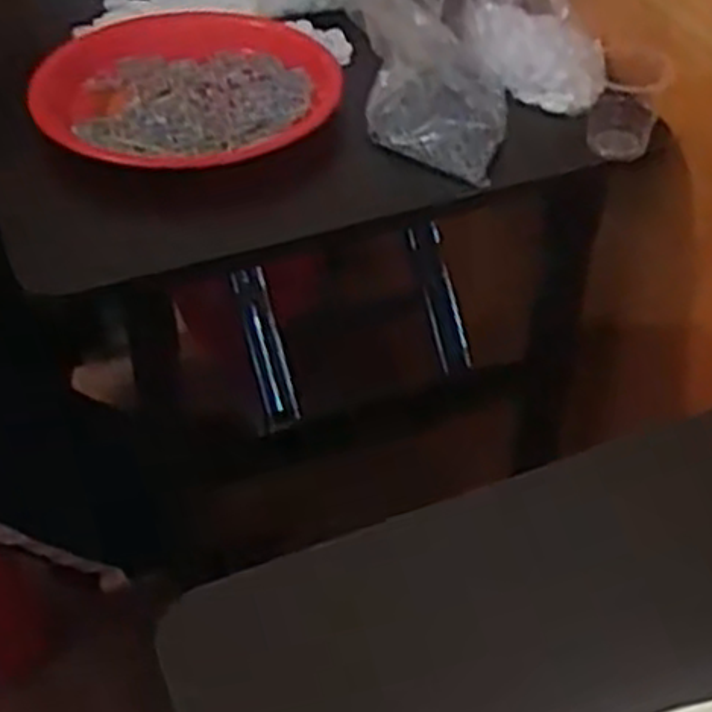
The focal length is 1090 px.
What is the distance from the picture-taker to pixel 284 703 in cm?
53.9

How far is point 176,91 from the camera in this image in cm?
90.9

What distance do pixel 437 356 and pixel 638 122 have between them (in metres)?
0.267

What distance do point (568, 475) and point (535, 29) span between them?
526 mm

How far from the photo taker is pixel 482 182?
2.715ft

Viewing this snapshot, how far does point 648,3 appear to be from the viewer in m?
0.965

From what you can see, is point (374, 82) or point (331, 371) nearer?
point (374, 82)

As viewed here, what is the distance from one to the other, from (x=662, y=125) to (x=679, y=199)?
0.071 m

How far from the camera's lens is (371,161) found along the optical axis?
2.754ft

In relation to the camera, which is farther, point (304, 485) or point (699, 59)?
point (304, 485)

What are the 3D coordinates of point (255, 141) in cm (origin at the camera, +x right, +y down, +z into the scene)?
(-7.6, -16.2, 83.3)

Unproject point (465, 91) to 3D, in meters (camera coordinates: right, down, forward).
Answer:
(0.085, -0.206, 0.851)

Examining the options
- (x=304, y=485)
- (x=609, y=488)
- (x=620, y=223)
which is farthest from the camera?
(x=304, y=485)

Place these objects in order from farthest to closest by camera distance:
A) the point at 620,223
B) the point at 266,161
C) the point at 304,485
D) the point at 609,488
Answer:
the point at 304,485
the point at 620,223
the point at 266,161
the point at 609,488

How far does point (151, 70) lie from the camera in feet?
3.050

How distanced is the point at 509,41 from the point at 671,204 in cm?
19.9

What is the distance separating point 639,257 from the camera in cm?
94.6

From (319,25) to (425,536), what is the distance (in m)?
0.609

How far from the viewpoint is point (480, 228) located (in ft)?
2.988

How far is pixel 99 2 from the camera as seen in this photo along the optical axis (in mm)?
1072

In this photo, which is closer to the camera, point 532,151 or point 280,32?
point 532,151

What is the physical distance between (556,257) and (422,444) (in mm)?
214

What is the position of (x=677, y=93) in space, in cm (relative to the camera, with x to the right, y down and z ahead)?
(25.7, -21.0, 86.6)
